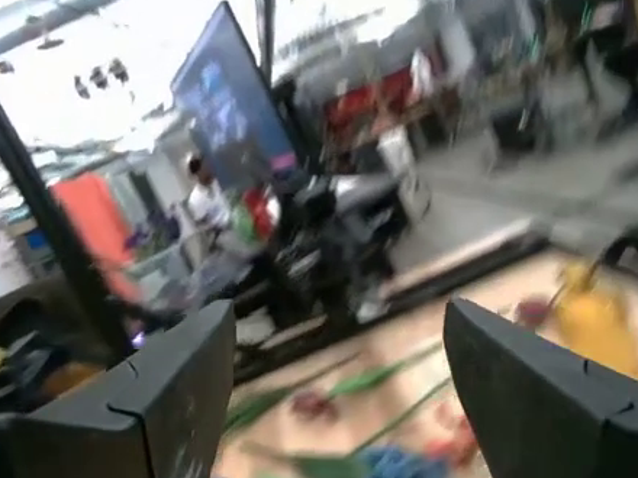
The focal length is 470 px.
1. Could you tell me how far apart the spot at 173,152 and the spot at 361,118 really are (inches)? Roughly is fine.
They're about 77in apart.
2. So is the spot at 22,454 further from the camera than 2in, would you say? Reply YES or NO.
NO
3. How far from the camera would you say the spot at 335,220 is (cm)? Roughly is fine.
Close to 66cm.
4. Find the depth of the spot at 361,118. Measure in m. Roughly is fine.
The spot at 361,118 sits about 4.92m away.
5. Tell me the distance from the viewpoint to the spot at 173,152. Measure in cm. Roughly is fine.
Approximately 440cm.
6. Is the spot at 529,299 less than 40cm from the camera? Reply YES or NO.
NO
